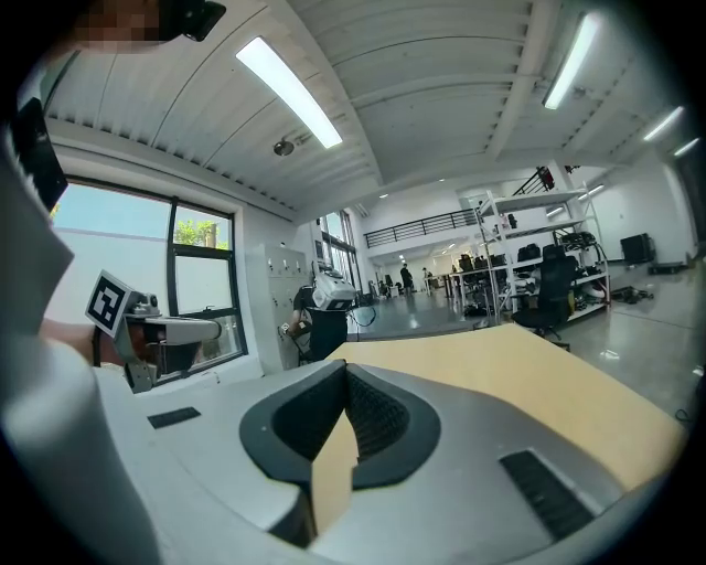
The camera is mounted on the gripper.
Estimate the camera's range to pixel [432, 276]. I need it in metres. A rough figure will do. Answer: 4.46
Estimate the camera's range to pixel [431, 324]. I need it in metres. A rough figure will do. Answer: 2.41
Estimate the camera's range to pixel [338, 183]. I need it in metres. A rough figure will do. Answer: 2.48
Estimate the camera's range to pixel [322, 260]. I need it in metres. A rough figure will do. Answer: 3.86
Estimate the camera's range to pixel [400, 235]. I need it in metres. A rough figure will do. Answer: 4.55
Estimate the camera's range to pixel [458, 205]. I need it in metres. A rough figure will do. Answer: 3.96
